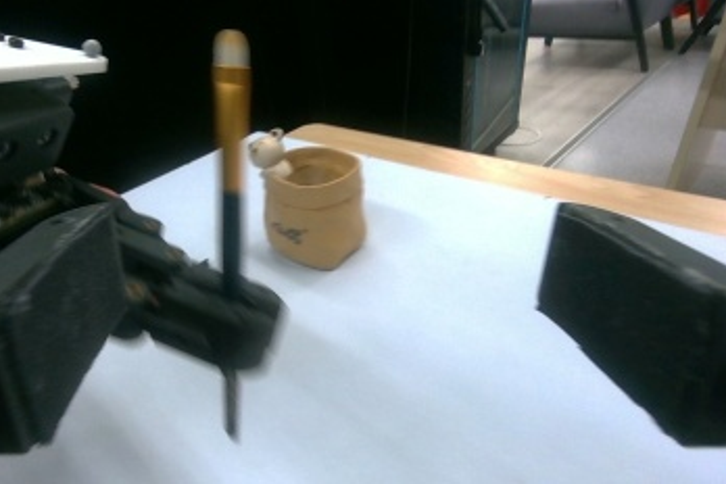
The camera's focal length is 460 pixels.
The true width of the pen holder is 7.5 cm.
Looking through the camera, the pen holder is about 33.7 cm away.
